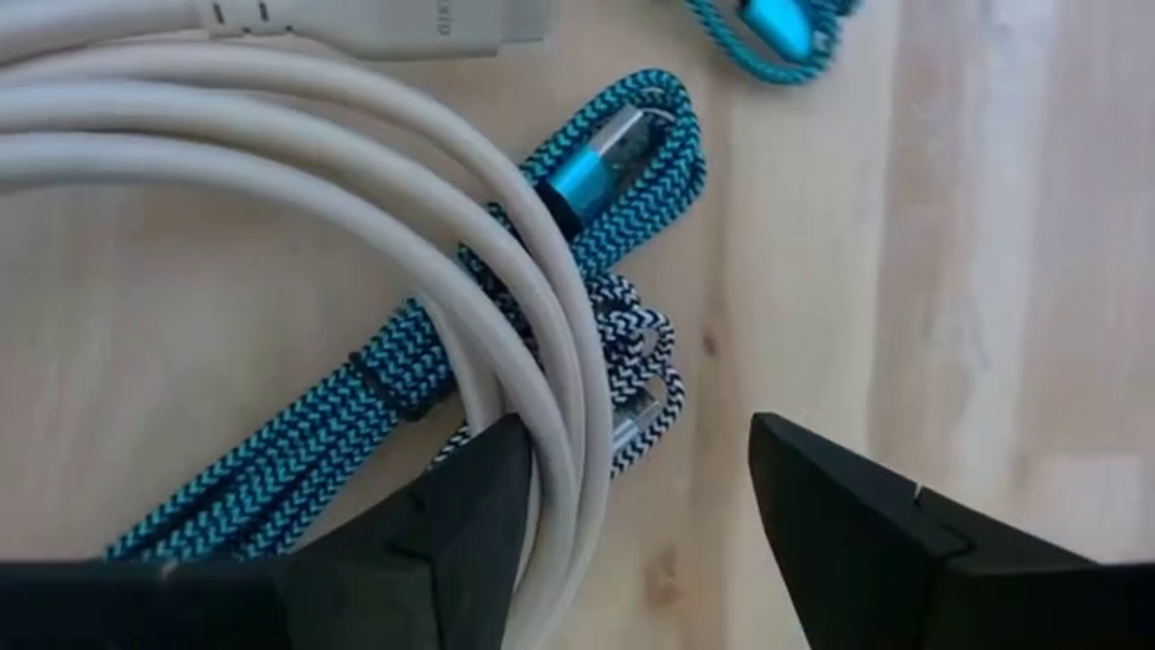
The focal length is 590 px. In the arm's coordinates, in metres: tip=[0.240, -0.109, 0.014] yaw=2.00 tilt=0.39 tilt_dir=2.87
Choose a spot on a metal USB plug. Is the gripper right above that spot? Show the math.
Metal USB plug: pixel (605, 154)
Spot straight below the gripper: (625, 425)
Gap right in the picture: about -0.003 m
Gap up in the picture: about 0.053 m
Picture right, in the arm's axes = (cos(yaw), sin(yaw)) = (cos(2.00), sin(2.00)) = (-0.416, 0.909)
Picture up, in the arm's axes = (-sin(yaw), cos(yaw)) = (-0.909, -0.416)
Move = gap right * picture right + gap up * picture up = -0.003 * (-0.416, 0.909) + 0.053 * (-0.909, -0.416) = (-0.047, -0.025) m
Target = tip + move = (0.240, -0.109) + (-0.047, -0.025) = (0.193, -0.134) m
Distance to move = sqrt((-0.047)^2 + (-0.025)^2) = 0.053 m
Lined up (within 0.02 m)? 0.053 >= 0.02, so no
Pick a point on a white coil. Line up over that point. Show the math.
White coil: pixel (542, 389)
Spot straight below the gripper: (625, 425)
Gap right in the picture: about -0.018 m
Gap up in the picture: about 0.009 m
Picture right, in the arm's axes = (cos(yaw), sin(yaw)) = (cos(2.00), sin(2.00)) = (-0.416, 0.909)
Picture up, in the arm's axes = (-sin(yaw), cos(yaw)) = (-0.909, -0.416)
Move = gap right * picture right + gap up * picture up = -0.018 * (-0.416, 0.909) + 0.009 * (-0.909, -0.416) = (-0.001, -0.020) m
Target = tip + move = (0.240, -0.109) + (-0.001, -0.020) = (0.239, -0.129) m
Distance to move = sqrt((-0.001)^2 + (-0.020)^2) = 0.02002 m
Lined up before moving (within 0.02 m)? 0.02002 >= 0.02, so no
